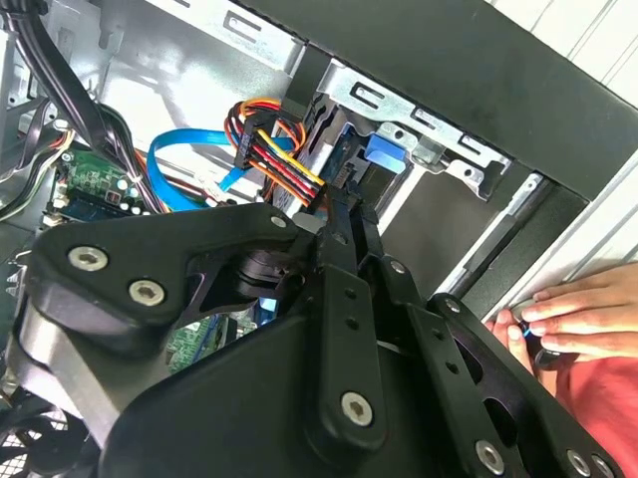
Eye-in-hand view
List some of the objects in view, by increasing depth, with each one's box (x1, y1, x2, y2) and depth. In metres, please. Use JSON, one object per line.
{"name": "blue flat cable", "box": [147, 128, 293, 211], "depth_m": 0.148}
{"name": "multicolored power cable", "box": [224, 98, 324, 206], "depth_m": 0.162}
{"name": "black cable bundle", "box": [0, 0, 162, 213], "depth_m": 0.202}
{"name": "green circuit board", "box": [67, 149, 136, 206], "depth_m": 0.303}
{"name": "green circuit board", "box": [166, 318, 224, 373], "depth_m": 0.403}

